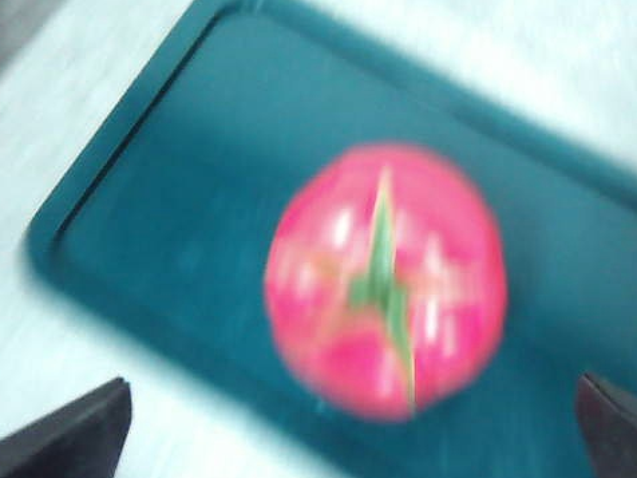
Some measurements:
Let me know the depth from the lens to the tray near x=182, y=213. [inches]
Around 9.7in.

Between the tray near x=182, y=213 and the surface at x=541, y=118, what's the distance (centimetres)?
It's about 15.0cm.

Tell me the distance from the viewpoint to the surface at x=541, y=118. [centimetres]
24.3cm.

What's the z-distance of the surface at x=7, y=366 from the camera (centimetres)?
It's roughly 24.3cm from the lens.

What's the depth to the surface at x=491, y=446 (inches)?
Depth: 8.4in.

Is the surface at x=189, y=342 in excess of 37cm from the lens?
No.

